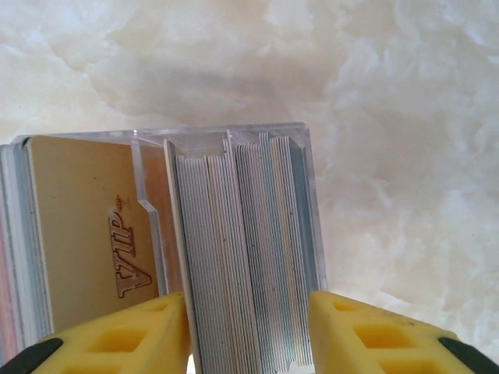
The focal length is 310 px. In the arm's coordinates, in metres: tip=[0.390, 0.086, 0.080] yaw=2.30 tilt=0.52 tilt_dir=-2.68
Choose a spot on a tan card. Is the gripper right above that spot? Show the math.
Tan card: pixel (86, 226)
Spot straight below the gripper: (251, 306)
Offset right in the picture ≈ -0.047 m
Offset up in the picture ≈ 0.026 m
Picture right, in the arm's axes = (cos(yaw), sin(yaw)) = (cos(2.30), sin(2.30)) = (-0.666, 0.746)
Picture up, in the arm's axes = (-sin(yaw), cos(yaw)) = (-0.746, -0.666)
Move = offset right × picture right + offset up × picture up = -0.047 × (-0.666, 0.746) + 0.026 × (-0.746, -0.666) = (0.012, -0.052) m
New position = tip + move = (0.390, 0.086) + (0.012, -0.052) = (0.402, 0.034) m
Length of the move = √(0.012² + (-0.052)²) = 0.053 m
Lined up (within 0.02 m)? 0.053 ≥ 0.02, so no
